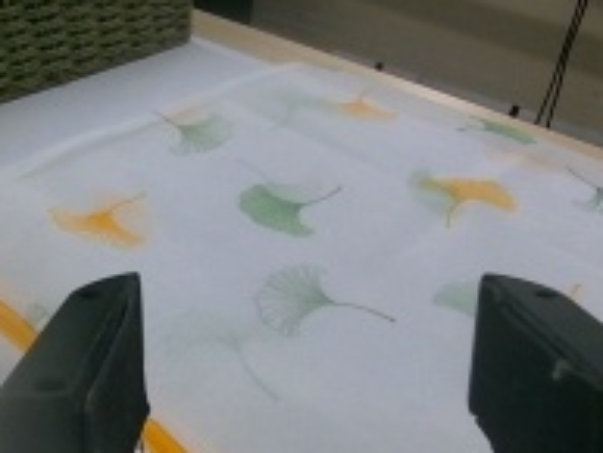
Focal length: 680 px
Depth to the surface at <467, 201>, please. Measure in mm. 398 mm
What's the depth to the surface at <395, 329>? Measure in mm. 301 mm
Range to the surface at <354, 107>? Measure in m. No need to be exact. 0.49 m
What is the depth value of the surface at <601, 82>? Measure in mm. 1434 mm
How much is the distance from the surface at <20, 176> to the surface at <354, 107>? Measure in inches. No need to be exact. 9 in
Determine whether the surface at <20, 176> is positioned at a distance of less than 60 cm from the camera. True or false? true
